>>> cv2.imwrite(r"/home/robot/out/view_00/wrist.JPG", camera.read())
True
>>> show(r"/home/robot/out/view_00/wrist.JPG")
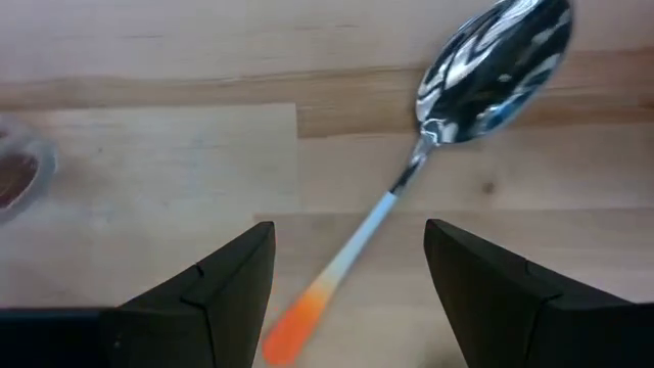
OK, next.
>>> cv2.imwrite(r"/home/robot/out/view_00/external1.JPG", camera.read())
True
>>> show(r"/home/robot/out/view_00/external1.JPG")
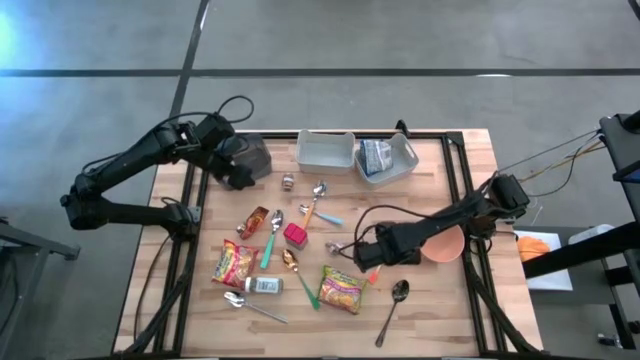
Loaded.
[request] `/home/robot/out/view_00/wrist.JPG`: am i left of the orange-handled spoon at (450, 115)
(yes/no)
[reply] yes
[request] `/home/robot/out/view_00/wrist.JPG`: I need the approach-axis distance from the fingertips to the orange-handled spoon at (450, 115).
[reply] Along where the gripper points, the separation between its tips and the orange-handled spoon at (450, 115) is 2 cm.
